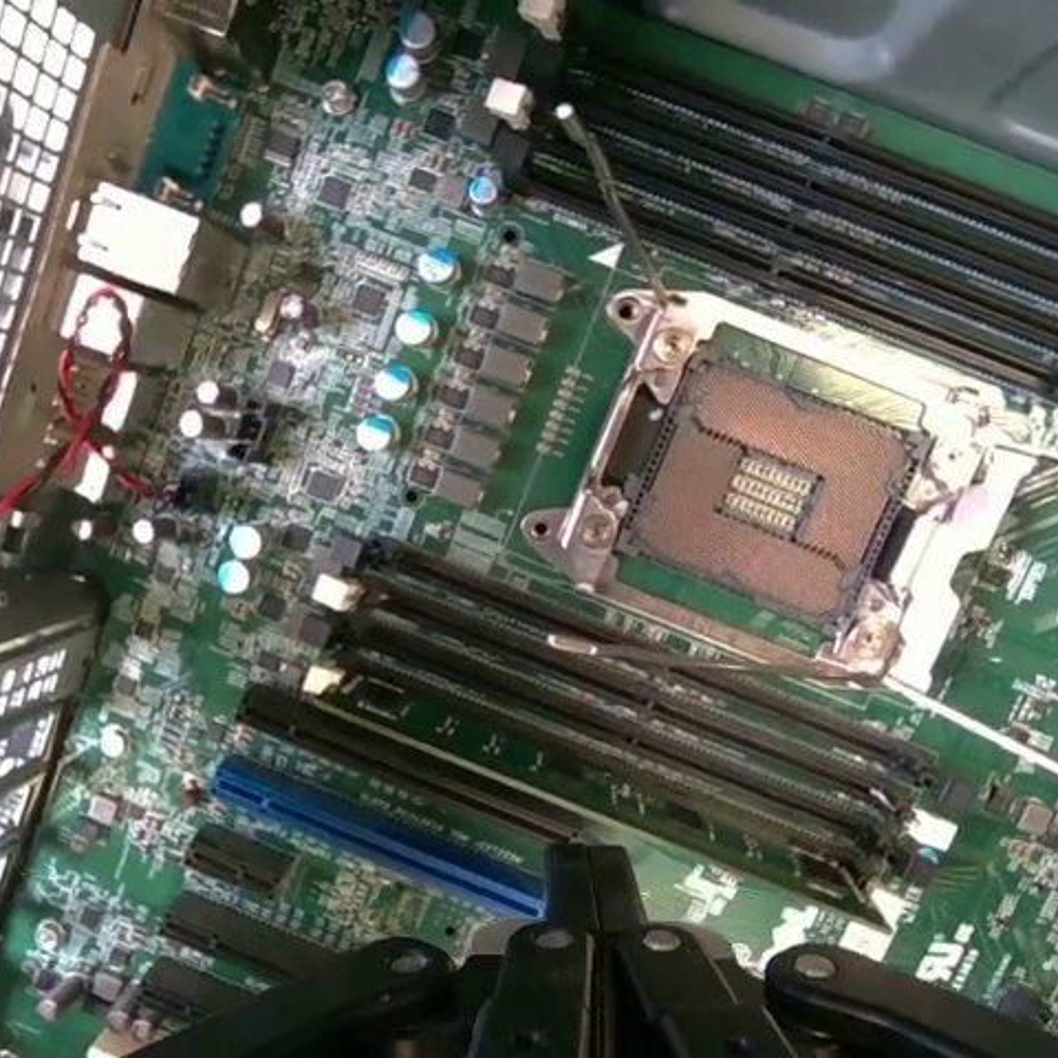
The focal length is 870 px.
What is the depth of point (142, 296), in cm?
18.7
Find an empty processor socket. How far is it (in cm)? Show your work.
Location: (759, 474)
Edge pixels: (655, 447), (885, 537)
Size in the image = √((885 − 655)² + (537 − 447)²) = 247 px
Actual size ≈ 5.9 cm
Distance = focal length × actual size ÷ size in the image = 870 × 5.9 ÷ 247 = 20.8 cm
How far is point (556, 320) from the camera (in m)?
0.21
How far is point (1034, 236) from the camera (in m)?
0.20
